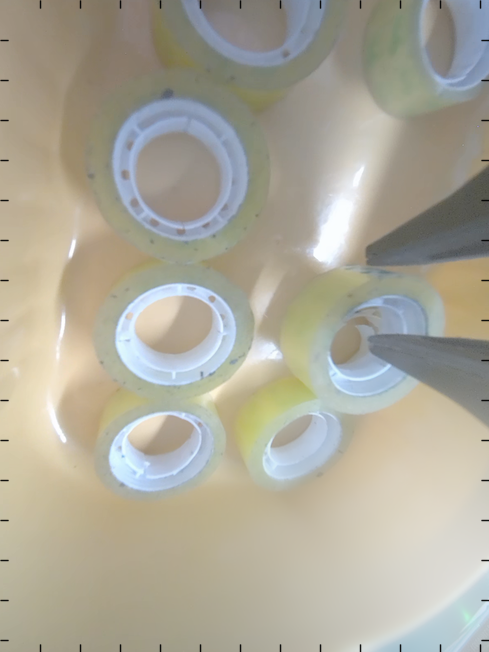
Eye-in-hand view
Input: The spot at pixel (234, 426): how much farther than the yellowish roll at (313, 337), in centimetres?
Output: 3.6 cm
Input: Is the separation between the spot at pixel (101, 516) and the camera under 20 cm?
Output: yes
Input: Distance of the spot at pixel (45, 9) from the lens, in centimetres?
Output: 5.7 cm
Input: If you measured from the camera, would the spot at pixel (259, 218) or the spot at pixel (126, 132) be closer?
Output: the spot at pixel (126, 132)
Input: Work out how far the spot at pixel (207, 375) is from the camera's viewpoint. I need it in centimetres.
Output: 9.4 cm
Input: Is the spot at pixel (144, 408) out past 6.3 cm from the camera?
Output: yes
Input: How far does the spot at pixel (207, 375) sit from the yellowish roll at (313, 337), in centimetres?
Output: 3.5 cm
